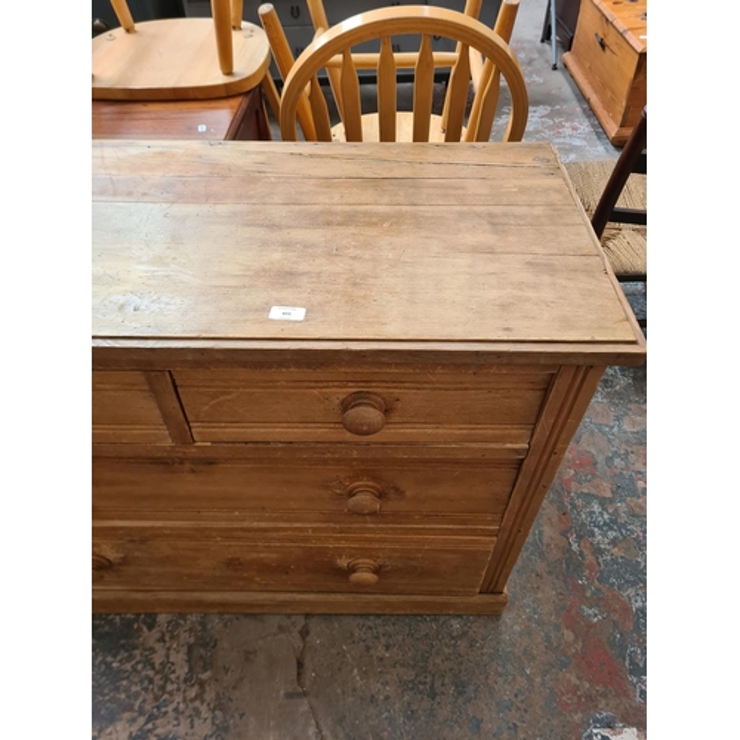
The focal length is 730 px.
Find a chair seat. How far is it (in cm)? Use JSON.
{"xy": [175, 61], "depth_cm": 151.0}
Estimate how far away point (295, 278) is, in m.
0.796
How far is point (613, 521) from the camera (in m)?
1.333
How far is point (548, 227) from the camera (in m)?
0.858
